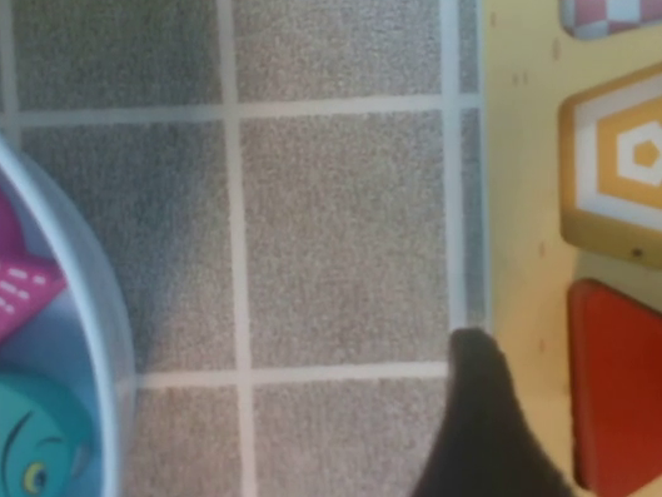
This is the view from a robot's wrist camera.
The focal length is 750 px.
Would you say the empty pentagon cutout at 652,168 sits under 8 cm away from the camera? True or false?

False

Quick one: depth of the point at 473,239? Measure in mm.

Roughly 138 mm from the viewpoint.

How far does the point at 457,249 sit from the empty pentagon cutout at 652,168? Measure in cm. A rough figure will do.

Around 4 cm.

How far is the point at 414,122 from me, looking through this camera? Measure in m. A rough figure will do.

About 0.14 m from the camera.

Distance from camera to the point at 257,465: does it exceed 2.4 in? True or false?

True

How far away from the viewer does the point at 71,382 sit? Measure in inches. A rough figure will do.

5 in or so.

